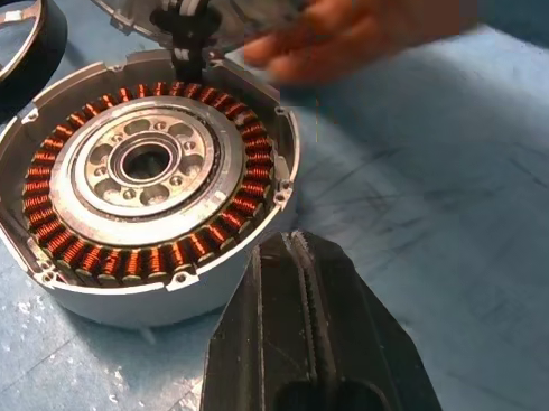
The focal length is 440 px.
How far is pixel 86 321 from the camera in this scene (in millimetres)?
133

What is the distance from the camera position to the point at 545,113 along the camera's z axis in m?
0.18

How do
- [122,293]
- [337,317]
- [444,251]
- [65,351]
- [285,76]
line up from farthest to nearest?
[285,76] > [444,251] > [65,351] > [122,293] > [337,317]

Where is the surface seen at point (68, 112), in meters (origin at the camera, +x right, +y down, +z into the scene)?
(-0.073, -0.033, 0.151)

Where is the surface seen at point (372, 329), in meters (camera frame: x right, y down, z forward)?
(0.015, 0.019, 0.068)

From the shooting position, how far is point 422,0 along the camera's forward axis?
0.438 feet

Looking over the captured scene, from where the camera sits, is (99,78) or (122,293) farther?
(99,78)

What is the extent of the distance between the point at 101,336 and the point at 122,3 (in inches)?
4.24

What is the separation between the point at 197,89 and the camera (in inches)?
6.07

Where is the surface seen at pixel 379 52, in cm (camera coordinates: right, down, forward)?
(3.7, -5.5, 16.0)

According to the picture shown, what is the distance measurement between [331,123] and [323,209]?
0.04 m

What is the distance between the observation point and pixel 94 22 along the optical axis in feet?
0.72

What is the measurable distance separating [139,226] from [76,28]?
0.15 meters

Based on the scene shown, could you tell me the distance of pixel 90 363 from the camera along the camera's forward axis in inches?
4.96

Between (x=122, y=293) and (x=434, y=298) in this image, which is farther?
(x=434, y=298)

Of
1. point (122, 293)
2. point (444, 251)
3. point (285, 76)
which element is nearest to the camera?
point (122, 293)

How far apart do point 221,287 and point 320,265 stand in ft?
0.14

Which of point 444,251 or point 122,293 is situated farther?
point 444,251

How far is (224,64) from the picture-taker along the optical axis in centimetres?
15.2

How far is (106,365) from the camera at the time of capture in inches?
4.96

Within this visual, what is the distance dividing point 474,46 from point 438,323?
13.6 centimetres

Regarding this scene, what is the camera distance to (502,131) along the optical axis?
17.7 cm

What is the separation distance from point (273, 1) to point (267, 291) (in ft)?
0.31
